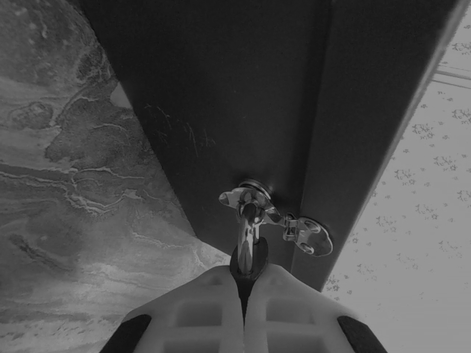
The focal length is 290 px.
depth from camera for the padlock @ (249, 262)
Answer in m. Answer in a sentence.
Relative to the camera, the padlock @ (249, 262) sits at a depth of 0.085m.

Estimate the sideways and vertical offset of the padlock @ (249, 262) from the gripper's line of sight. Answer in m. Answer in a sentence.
Lining the jaws up with the padlock @ (249, 262) requires a translation of 0.002m to the right and 0.012m up.

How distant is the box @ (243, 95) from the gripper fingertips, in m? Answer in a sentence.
The gap between the jaw tips and the box @ (243, 95) is about 0.059m.

